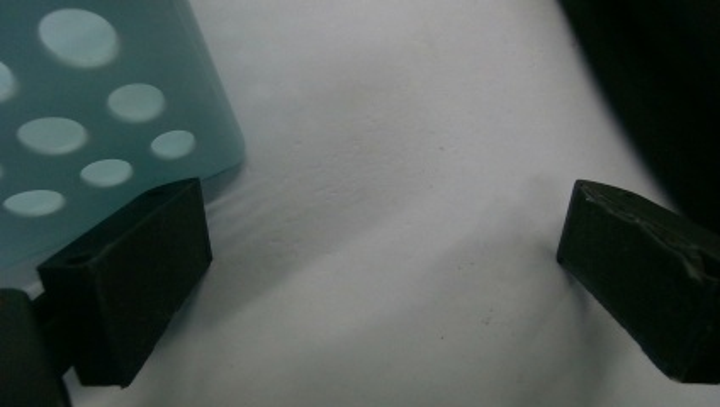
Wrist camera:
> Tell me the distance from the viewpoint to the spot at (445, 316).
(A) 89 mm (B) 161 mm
(A)
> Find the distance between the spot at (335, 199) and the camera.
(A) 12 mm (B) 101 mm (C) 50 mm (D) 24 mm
(B)
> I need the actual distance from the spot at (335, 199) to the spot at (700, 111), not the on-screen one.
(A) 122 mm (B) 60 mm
(A)
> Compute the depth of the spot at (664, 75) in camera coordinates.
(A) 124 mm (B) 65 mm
(A)
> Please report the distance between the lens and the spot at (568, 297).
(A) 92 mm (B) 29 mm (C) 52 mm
(A)
